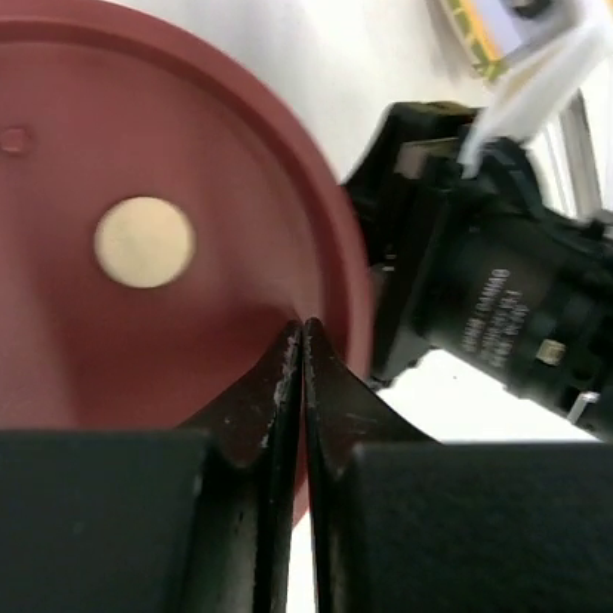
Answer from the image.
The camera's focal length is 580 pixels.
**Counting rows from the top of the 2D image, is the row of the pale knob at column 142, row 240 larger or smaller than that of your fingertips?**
smaller

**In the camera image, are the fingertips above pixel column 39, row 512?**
yes

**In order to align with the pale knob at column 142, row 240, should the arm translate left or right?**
left

